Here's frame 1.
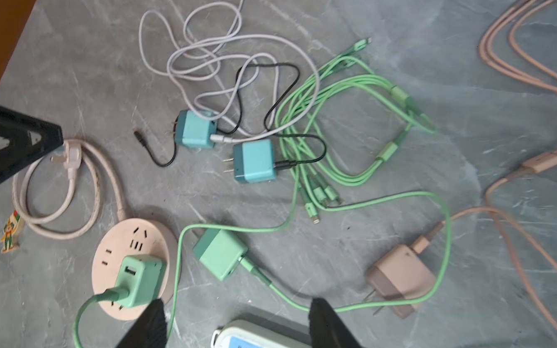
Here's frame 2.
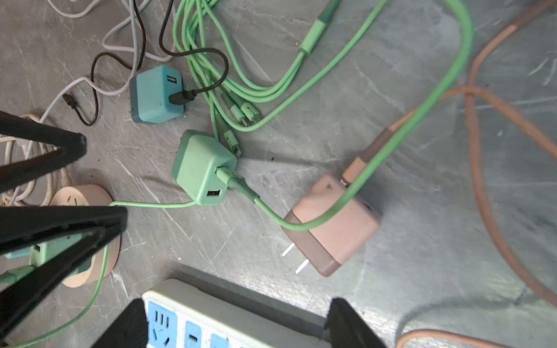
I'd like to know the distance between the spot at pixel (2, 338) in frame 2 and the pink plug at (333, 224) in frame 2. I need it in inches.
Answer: 6.4 in
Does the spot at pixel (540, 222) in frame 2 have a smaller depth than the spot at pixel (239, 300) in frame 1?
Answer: yes
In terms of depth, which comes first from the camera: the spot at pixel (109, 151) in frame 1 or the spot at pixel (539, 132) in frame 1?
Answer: the spot at pixel (539, 132) in frame 1
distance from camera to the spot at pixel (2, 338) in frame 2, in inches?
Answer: 4.1 in
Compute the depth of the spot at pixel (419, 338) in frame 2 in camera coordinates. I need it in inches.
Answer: 7.2 in
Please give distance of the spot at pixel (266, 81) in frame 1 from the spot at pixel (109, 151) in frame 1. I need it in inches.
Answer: 9.5 in
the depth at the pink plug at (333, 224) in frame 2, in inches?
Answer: 6.8 in
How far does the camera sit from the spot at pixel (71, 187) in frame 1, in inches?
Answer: 13.8 in
